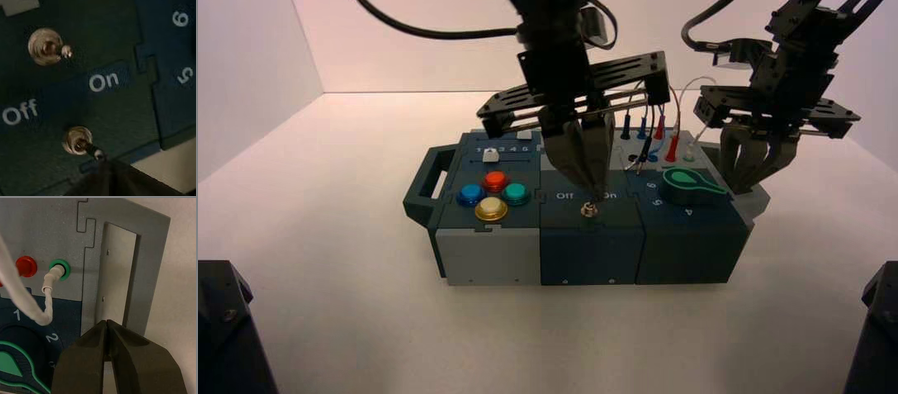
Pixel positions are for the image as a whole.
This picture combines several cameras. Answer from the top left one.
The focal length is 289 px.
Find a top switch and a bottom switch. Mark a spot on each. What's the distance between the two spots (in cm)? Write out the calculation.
Top switch: at (45, 46), depth ≈ 13.7 cm
Bottom switch: at (80, 142), depth ≈ 15.9 cm
Difference across the image ≈ 5.0 cm
Depth difference = 15.9 − 13.7 = 2.2 cm
Straight-line distance = √(difference across the image² + depth difference²) = √(5.0² + 2.2²) = 5.5 cm
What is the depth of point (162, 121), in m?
0.176
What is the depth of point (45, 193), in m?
0.169
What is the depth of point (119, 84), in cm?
15.8
